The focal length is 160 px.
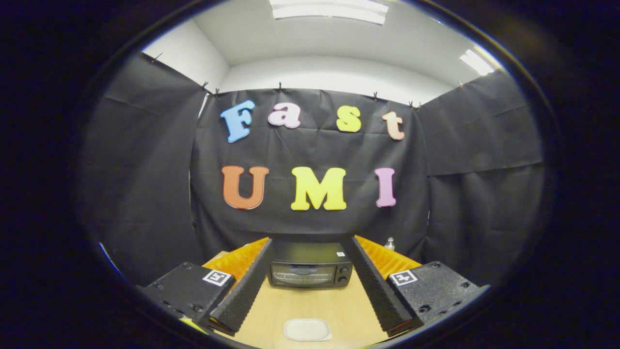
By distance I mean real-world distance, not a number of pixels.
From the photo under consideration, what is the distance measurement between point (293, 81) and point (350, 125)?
885 mm

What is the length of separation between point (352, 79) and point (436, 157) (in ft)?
4.148

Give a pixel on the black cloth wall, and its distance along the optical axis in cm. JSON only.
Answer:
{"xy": [310, 145], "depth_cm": 106.3}

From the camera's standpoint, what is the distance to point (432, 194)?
996 millimetres

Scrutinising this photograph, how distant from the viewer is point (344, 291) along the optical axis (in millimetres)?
506

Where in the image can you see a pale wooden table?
(310,303)

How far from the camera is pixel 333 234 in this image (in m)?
0.938

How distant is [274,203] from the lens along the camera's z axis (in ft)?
3.115

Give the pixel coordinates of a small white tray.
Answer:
(307,329)

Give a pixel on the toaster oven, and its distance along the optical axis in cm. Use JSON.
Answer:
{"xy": [310, 266], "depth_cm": 51.2}

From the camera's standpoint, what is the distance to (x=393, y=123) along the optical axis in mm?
1146

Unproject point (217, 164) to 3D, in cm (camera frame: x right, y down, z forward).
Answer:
(-66.2, -13.3, 94.5)

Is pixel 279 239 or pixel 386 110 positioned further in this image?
pixel 386 110

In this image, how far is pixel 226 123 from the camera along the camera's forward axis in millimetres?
1015

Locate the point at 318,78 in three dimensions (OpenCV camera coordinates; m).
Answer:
(0.053, -1.241, 1.353)

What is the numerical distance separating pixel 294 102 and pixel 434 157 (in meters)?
1.231

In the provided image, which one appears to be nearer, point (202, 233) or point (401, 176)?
point (202, 233)

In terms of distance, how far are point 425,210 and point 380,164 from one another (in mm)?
572

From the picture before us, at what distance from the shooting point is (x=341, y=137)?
1098 mm

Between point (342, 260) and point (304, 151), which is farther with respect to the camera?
point (304, 151)

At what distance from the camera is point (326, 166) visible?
1056 mm
